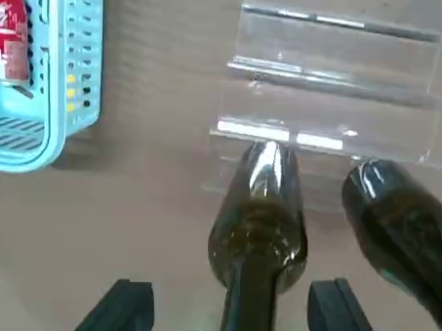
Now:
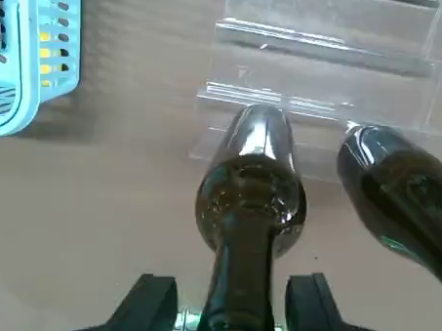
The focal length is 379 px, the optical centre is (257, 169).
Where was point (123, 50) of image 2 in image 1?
[140, 85]
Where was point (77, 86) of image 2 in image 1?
[97, 119]
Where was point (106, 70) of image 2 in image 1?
[125, 104]
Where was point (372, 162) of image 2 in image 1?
[373, 197]
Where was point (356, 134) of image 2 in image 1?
[359, 168]
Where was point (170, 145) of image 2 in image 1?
[184, 174]
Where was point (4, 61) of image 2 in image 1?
[31, 97]
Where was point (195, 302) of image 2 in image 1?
[207, 323]
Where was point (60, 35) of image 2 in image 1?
[84, 75]
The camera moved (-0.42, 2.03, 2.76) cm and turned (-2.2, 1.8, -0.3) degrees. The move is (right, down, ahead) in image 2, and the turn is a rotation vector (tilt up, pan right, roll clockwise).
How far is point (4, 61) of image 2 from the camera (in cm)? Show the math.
Match in image 1: (31, 97)
Lens distortion: small
Without the rotation = (31, 97) rotated by (2.2, -1.8, 0.3) degrees = (13, 79)
Parallax in y = 79 − 61 = 18 px
Pixels from centre = 79 − 169 = -90 px
Depth = (focal length × move down − pixels from centre × move ahead) / parallax = (379 × 2.03 − (-90) × 2.76) / 18 = (769.37 − (-248.4)) / 18 = 1017.77 / 18 = 56.5 cm
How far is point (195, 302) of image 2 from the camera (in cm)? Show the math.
Match in image 1: (207, 323)
Lens distortion: small
Without the rotation = (207, 323) rotated by (2.2, -1.8, 0.3) degrees = (195, 307)
Parallax in y = 307 − 302 = 5 px, too small to triangulate
Depth by eye ≈ 67.6 cm
